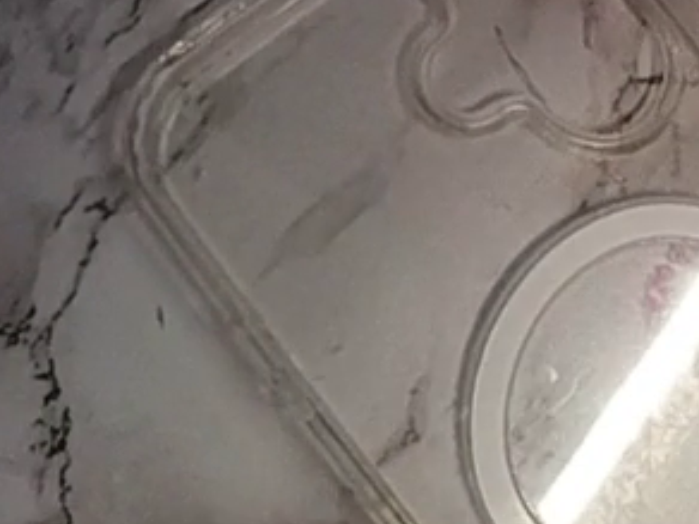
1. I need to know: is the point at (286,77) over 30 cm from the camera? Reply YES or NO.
NO
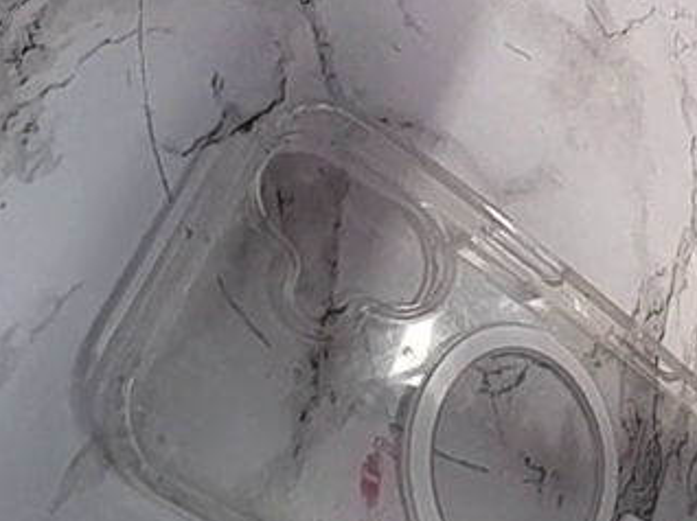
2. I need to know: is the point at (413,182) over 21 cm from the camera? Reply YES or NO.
NO
